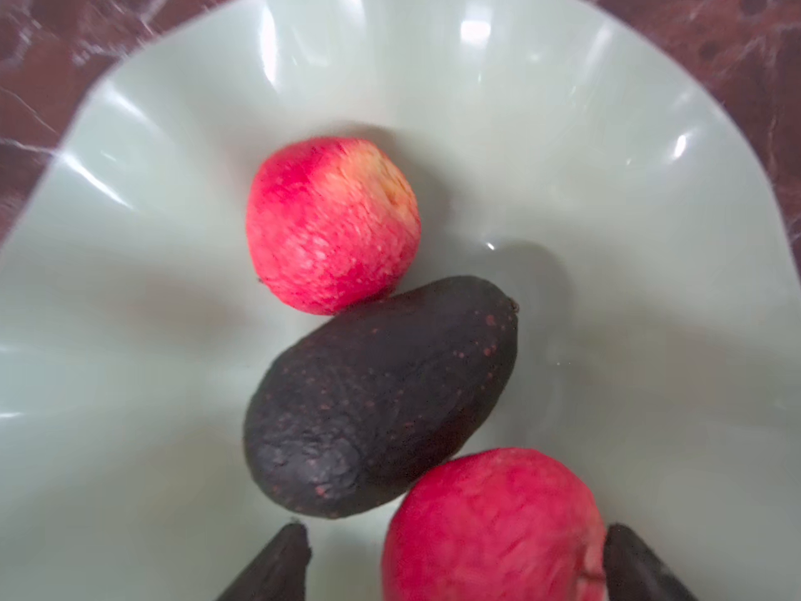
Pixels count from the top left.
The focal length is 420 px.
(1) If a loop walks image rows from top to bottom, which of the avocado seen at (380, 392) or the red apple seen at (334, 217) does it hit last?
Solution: the avocado
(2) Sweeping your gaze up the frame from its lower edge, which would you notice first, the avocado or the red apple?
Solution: the avocado
